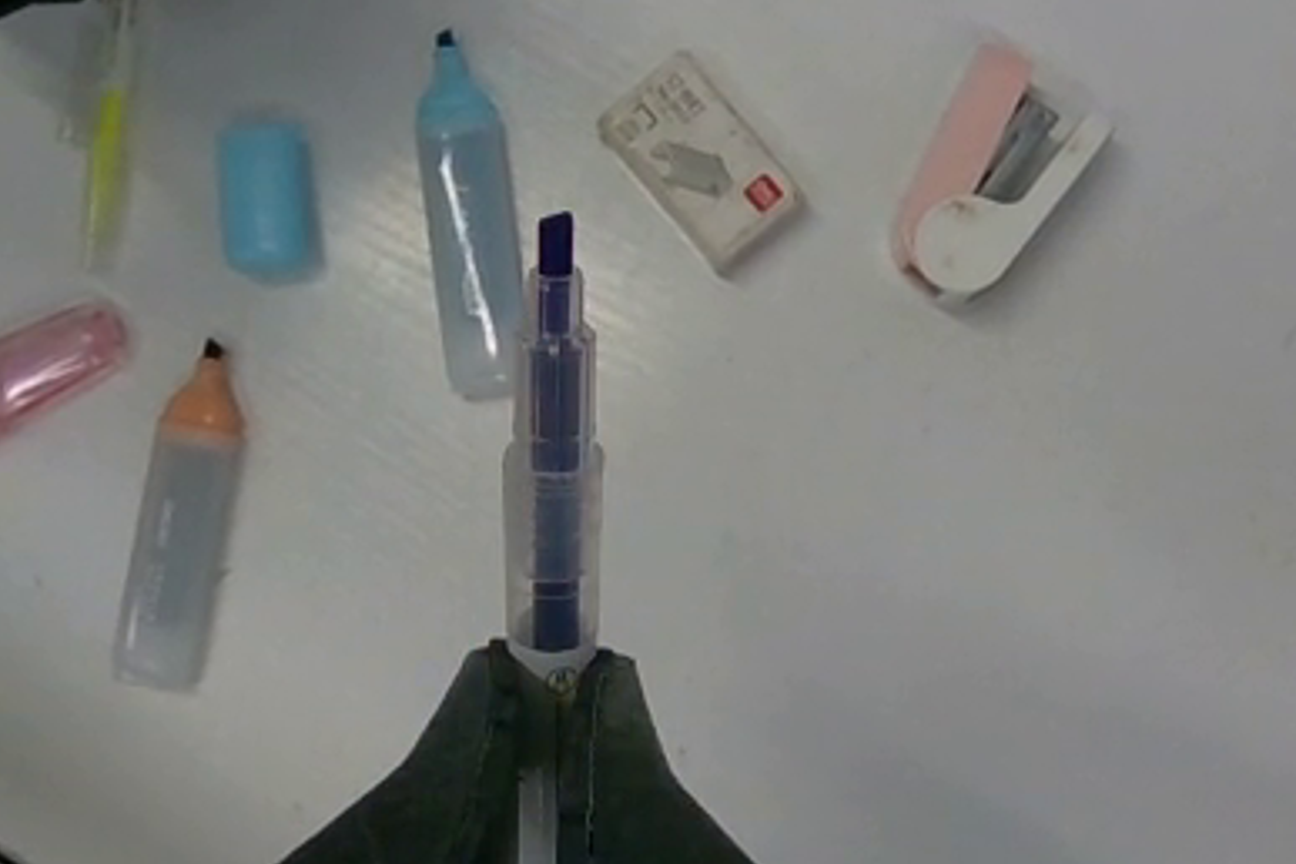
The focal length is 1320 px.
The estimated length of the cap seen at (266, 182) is 5 centimetres.
